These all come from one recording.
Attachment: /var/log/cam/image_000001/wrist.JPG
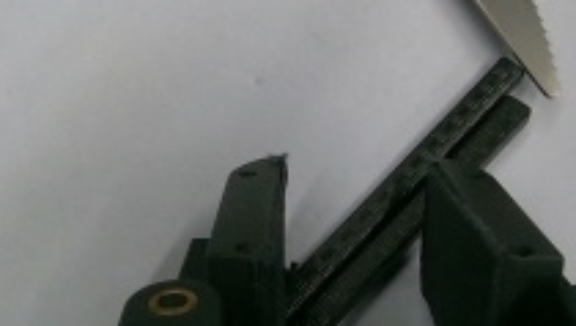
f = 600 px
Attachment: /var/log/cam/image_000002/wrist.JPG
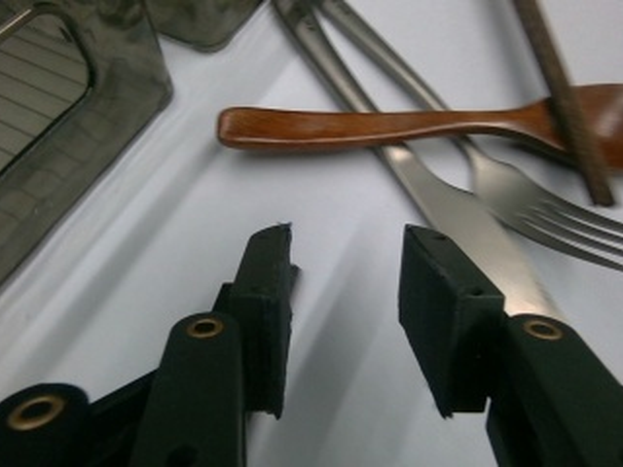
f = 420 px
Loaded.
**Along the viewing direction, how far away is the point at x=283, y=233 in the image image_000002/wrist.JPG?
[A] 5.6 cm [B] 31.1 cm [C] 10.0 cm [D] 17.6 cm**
[C] 10.0 cm

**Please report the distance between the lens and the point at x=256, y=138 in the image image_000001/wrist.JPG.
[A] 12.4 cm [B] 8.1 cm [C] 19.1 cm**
[A] 12.4 cm

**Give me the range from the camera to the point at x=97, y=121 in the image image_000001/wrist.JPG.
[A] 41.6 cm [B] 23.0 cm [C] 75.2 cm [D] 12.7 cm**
[D] 12.7 cm

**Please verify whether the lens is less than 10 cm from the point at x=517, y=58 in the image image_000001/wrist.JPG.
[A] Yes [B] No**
[B] No

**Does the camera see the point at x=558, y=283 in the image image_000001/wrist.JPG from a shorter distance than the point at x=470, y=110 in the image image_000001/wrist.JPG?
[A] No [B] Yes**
[B] Yes

